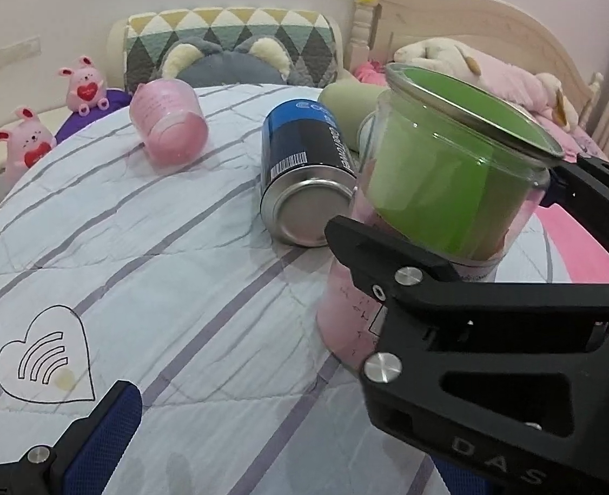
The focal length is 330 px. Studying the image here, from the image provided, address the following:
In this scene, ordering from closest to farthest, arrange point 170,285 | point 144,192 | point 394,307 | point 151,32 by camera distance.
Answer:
point 394,307 < point 170,285 < point 144,192 < point 151,32

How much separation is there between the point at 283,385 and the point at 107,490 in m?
0.096

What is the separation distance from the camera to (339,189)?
17.9 cm

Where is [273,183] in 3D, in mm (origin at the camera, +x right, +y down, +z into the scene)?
(-17, -35, 180)

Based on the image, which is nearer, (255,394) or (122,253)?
(255,394)

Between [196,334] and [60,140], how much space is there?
2.289ft

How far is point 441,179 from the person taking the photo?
8.9 centimetres

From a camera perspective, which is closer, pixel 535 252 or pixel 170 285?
pixel 170 285

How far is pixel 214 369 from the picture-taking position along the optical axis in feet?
0.478

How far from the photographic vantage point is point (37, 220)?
0.200 metres

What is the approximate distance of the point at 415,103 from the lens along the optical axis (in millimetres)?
84

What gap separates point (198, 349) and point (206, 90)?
1.272ft

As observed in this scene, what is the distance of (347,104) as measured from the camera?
0.291 meters

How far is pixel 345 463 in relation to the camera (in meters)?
0.122

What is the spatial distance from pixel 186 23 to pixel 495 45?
4.192ft

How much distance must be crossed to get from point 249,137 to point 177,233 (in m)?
0.151

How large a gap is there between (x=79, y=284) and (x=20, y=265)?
0.060m

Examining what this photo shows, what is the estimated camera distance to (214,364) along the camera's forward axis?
5.79 inches

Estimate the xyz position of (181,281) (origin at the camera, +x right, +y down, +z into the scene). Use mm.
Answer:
(-70, 19, 180)

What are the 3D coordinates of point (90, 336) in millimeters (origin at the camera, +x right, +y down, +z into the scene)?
(-112, 44, 144)

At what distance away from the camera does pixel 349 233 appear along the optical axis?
10.7 centimetres

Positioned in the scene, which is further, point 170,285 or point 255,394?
point 170,285

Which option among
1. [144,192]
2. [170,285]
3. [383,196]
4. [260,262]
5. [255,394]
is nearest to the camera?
[383,196]
